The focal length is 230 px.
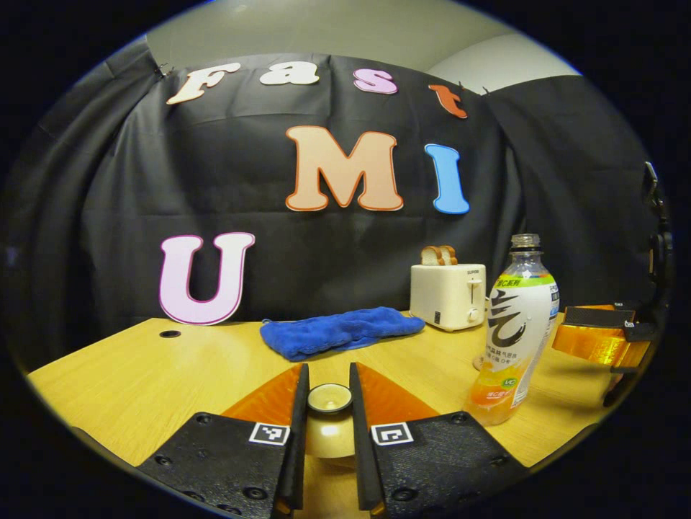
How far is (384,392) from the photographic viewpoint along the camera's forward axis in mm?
98

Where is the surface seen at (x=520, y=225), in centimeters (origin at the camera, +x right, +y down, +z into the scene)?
(65.2, -14.8, 66.8)

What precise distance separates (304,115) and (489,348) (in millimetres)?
832

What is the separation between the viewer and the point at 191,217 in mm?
544

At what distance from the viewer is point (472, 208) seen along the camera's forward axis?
2.378ft

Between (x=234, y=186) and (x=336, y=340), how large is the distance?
541 millimetres

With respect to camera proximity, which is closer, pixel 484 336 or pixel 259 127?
pixel 484 336

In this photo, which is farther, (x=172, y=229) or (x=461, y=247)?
(x=461, y=247)

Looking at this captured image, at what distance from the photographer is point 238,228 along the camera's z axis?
1.924ft

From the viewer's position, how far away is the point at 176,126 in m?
0.507

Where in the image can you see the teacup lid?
(330, 398)

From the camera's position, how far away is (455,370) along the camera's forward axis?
0.900 ft

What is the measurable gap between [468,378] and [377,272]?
1.542 ft

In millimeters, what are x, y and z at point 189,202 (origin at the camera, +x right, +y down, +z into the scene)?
(-448, -194, 541)

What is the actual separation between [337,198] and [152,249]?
582 millimetres

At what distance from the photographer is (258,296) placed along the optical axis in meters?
0.601

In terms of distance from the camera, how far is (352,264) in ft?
2.192
